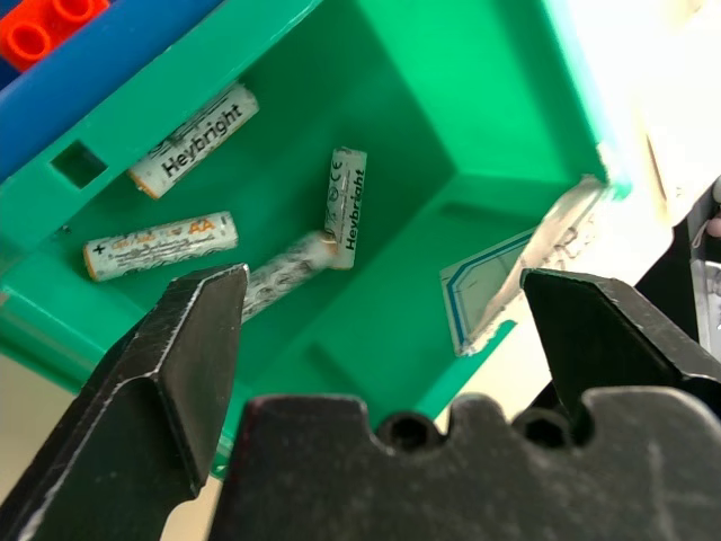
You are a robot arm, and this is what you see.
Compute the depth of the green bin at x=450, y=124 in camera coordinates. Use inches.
approximately 8.5 inches
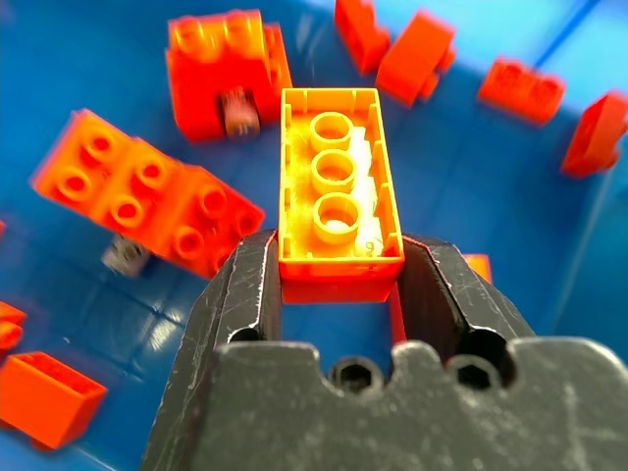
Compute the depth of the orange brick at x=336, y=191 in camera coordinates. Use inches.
approximately 4.1 inches
